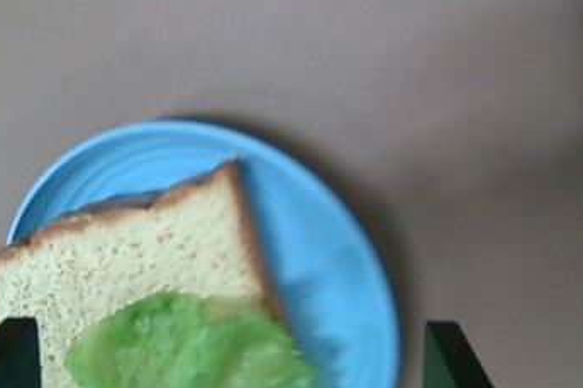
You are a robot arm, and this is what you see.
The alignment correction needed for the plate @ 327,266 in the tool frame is 3.4 cm right and 3.7 cm down.
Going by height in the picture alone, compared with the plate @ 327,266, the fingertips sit lower.
